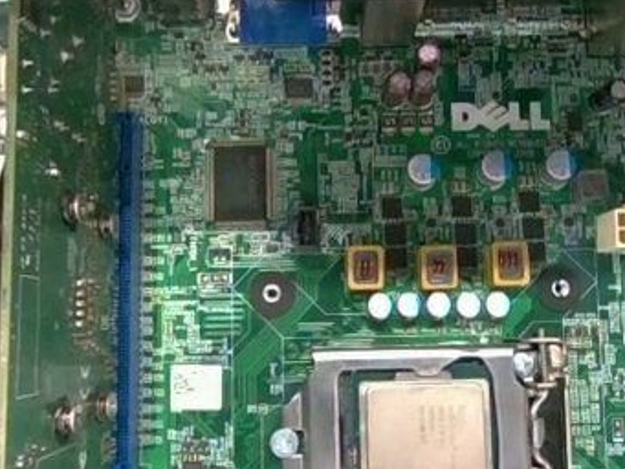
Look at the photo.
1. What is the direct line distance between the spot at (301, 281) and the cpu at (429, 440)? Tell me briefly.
Roughly 5.1 centimetres.
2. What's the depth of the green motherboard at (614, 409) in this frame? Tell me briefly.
About 18.4 centimetres.
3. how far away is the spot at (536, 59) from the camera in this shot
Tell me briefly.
19.6 centimetres.
